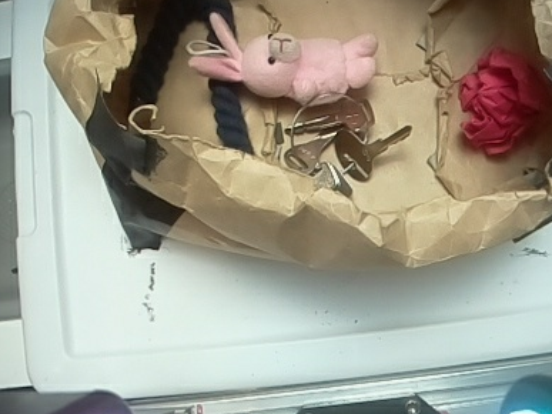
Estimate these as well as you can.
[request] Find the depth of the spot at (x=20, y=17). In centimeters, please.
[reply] About 33.3 centimeters.
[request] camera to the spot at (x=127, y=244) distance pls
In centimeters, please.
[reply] I'd estimate 29.9 centimeters.
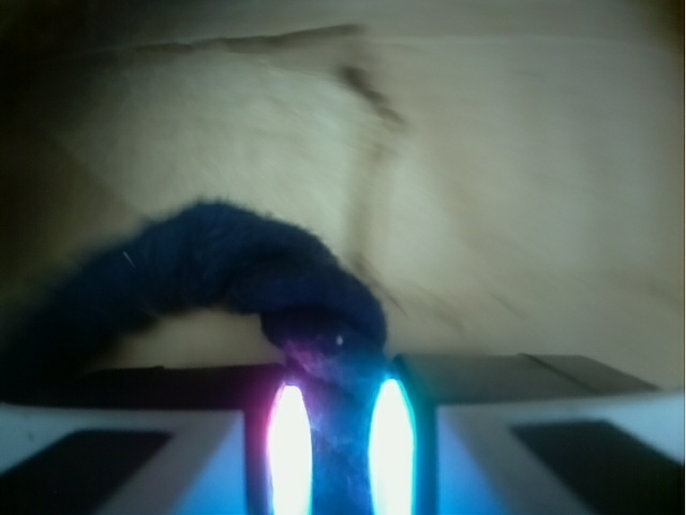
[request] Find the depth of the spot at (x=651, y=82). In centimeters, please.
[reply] About 9.9 centimeters.
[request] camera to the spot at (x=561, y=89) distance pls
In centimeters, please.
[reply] I'd estimate 9.8 centimeters.
